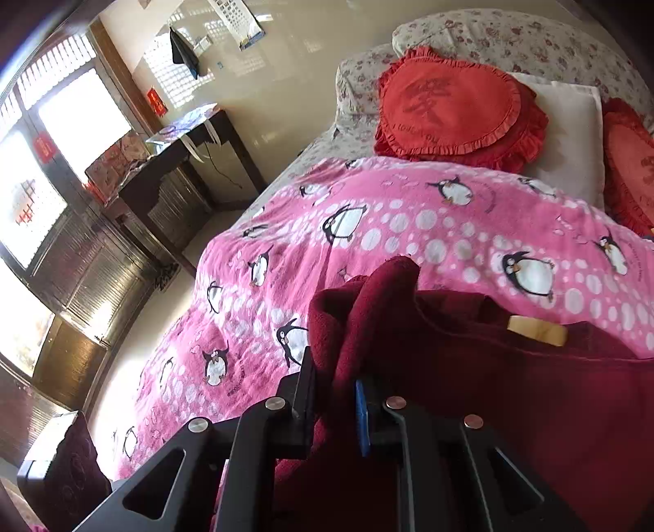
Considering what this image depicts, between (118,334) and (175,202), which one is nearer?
(118,334)

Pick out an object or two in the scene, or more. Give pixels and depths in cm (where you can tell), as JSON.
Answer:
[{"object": "dark cushion", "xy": [70, 471]}, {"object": "blanket", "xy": [409, 229], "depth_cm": 21.6}, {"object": "dark wooden desk", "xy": [172, 164], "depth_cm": 108.1}, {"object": "garment", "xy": [491, 389], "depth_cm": 11.5}, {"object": "tan label", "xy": [538, 330], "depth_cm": 12.5}, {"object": "white pillow", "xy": [572, 135]}]

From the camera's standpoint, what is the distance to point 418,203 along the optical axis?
0.224 metres

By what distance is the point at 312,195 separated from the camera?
0.433m

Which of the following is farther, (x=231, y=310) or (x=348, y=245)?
(x=231, y=310)

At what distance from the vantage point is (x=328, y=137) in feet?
2.429

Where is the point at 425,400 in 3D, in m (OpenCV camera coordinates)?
(0.052, 0.059, 0.120)

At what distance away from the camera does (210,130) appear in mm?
1156

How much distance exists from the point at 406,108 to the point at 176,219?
219.1 centimetres

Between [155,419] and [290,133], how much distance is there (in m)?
1.441

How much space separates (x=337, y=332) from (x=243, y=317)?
0.213 meters

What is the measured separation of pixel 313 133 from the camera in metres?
1.158

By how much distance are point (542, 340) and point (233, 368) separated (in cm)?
29.8

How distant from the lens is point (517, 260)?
17.1cm

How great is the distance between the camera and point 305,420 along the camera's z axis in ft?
0.241

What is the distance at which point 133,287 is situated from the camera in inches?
68.54

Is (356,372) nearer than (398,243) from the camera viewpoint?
Yes

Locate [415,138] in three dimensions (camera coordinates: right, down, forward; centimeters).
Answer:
(18.5, -32.6, 44.5)
